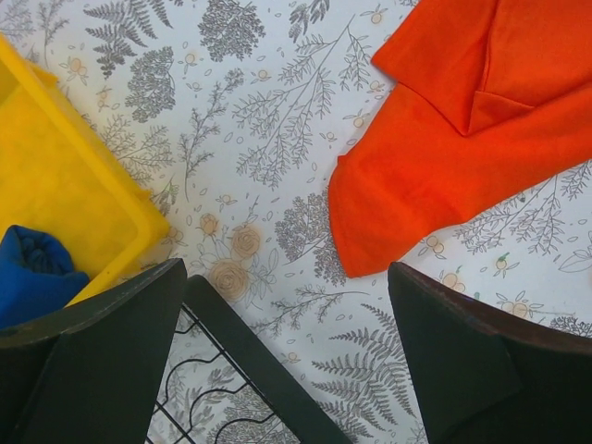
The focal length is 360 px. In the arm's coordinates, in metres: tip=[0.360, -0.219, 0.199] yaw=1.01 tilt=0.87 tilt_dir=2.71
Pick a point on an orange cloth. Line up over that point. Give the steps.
Orange cloth: pixel (486, 115)
Where the gripper would land: (318, 241)
Error right in the picture ≈ 0.128 m
Error up in the picture ≈ 0.099 m
Picture right, in the arm's axes = (cos(yaw), sin(yaw)) = (cos(1.01), sin(1.01)) = (0.532, 0.847)
Picture up, in the arm's axes = (-sin(yaw), cos(yaw)) = (-0.847, 0.532)
Move = error right × picture right + error up × picture up = 0.128 × (0.532, 0.847) + 0.099 × (-0.847, 0.532) = (-0.016, 0.161) m
Target = tip + move = (0.360, -0.219) + (-0.016, 0.161) = (0.344, -0.058) m
Distance to move = √((-0.016)² + 0.161²) = 0.162 m
Lined up before the move (within 0.02 m)? 0.162 ≥ 0.02, so no
